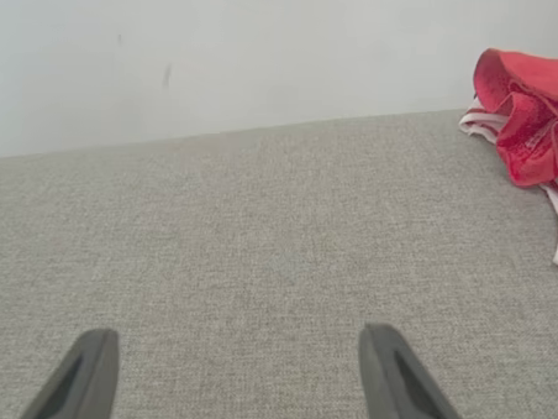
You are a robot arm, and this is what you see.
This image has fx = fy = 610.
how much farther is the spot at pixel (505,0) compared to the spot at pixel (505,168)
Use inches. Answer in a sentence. From the viewpoint, the spot at pixel (505,0) is farther than the spot at pixel (505,168) by approximately 8.6in.
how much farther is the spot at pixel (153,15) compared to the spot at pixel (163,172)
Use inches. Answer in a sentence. From the viewpoint, the spot at pixel (153,15) is farther than the spot at pixel (163,172) by approximately 7.5in.
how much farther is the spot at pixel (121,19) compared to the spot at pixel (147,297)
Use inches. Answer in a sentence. From the viewpoint, the spot at pixel (121,19) is farther than the spot at pixel (147,297) by approximately 11.9in.
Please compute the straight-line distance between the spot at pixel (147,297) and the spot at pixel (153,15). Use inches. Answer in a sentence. The estimated distance from the spot at pixel (153,15) to the spot at pixel (147,297) is 14.1in.
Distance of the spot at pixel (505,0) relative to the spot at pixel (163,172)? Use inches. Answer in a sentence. The real-world distance between the spot at pixel (163,172) and the spot at pixel (505,0) is approximately 13.0in.
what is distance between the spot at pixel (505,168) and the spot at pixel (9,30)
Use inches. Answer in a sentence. The real-world distance between the spot at pixel (505,168) and the spot at pixel (9,30) is approximately 16.9in.
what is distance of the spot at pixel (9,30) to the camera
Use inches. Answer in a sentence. The spot at pixel (9,30) appears at a camera distance of 21.0in.
